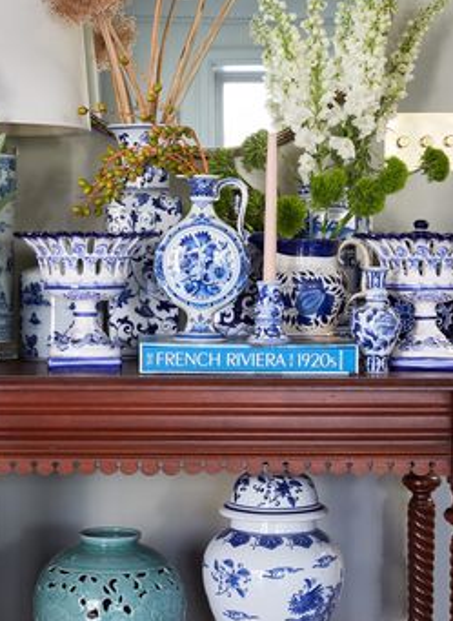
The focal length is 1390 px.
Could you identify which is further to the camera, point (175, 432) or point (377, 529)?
point (377, 529)

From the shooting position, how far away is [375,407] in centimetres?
226

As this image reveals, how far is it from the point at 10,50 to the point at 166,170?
0.36m

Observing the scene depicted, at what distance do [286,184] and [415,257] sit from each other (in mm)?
488

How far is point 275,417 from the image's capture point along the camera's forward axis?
7.38 ft

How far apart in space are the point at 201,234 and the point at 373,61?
0.46 metres

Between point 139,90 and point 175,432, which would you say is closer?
point 175,432

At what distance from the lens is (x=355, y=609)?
284 centimetres

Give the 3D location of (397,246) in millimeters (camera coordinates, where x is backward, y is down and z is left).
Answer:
(-2406, -110, -296)

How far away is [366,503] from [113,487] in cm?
52

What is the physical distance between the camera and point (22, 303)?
8.47 ft

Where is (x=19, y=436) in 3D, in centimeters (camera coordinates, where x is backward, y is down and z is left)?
(-225, 20, 34)

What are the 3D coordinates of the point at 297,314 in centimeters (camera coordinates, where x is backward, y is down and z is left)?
(-248, 1, -13)

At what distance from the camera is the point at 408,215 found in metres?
2.84

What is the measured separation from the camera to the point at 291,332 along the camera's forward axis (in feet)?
8.18

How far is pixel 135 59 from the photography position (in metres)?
2.74

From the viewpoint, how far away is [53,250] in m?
2.35

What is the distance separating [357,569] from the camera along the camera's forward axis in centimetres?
284

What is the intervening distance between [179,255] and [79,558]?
0.61 m

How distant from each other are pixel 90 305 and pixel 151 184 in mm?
321
